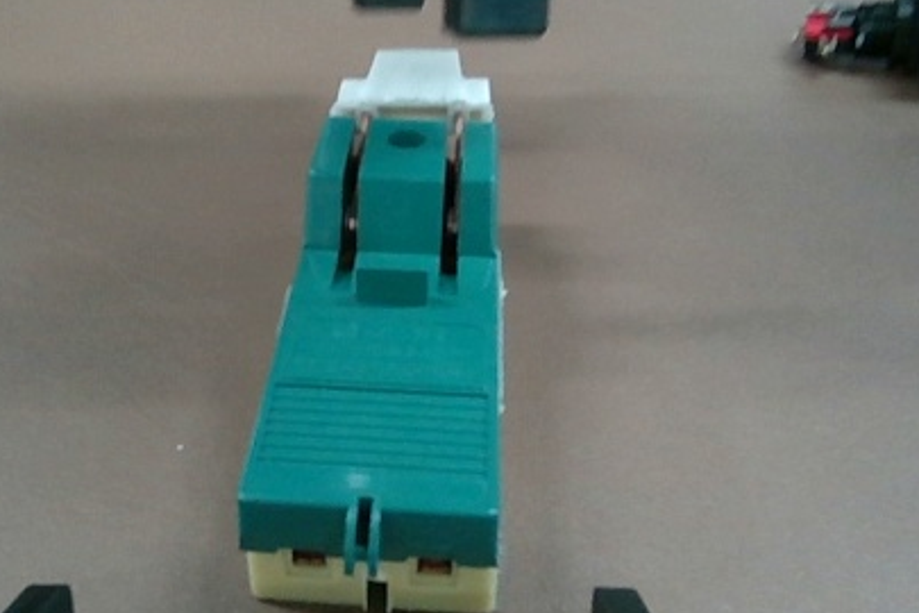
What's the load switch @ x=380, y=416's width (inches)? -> Around 1.7 in.
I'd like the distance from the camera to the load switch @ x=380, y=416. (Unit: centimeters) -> Around 15.6 cm.
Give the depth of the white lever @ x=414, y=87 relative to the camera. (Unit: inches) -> Around 8.5 in.
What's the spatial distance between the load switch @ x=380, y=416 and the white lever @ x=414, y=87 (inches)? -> Around 3.8 in.
